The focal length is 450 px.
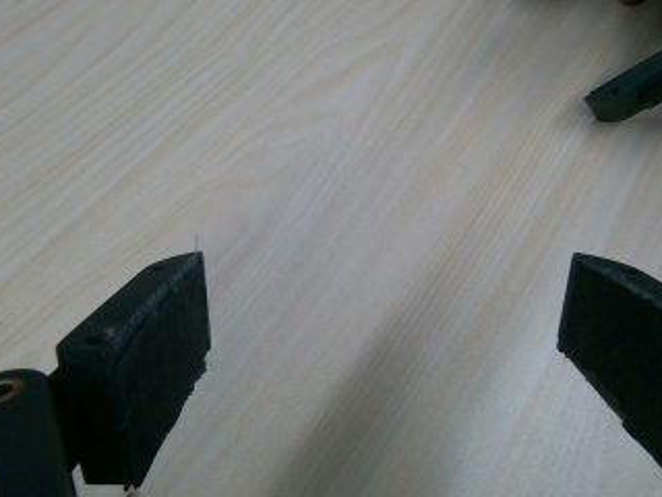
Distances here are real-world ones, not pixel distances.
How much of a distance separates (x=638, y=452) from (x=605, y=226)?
8.7 cm

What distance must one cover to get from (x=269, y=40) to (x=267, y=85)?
32mm

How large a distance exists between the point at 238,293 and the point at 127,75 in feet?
0.43

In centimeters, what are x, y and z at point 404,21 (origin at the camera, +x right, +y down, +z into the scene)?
(4.0, -12.2, 23.9)

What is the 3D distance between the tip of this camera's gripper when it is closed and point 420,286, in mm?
64

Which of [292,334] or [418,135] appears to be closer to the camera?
[292,334]

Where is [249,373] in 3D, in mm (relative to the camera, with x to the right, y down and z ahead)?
(-29, 45, 161)

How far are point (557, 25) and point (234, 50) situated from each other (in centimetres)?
17.2

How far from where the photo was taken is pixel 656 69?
174 mm

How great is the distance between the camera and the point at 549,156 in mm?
199

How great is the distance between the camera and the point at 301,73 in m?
0.22

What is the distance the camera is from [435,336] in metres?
0.17

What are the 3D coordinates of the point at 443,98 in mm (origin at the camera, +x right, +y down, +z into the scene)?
(54, -72, 215)

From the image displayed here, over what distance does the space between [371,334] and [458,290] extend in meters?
0.04

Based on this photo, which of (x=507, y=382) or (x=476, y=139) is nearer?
(x=507, y=382)

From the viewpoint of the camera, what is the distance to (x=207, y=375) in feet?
0.53

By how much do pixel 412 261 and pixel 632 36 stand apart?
182 millimetres

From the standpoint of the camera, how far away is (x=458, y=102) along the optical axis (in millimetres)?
214

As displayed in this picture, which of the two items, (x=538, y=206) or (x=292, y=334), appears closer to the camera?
(x=292, y=334)

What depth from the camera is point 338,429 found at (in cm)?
15.2

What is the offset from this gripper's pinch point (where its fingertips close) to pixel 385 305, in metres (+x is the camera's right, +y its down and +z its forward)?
(0.008, 0.014, 0.058)

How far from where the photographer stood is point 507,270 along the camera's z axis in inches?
6.92

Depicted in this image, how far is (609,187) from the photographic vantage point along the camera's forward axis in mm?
191

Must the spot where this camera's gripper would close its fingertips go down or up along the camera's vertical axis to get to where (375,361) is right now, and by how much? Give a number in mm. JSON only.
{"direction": "down", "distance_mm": 33}

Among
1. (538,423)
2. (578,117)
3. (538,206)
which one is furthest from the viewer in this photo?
(578,117)

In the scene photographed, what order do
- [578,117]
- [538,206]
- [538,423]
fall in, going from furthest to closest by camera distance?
[578,117], [538,206], [538,423]

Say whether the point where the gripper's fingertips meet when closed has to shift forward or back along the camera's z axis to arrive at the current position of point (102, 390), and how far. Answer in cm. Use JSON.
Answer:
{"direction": "back", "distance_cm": 4.9}
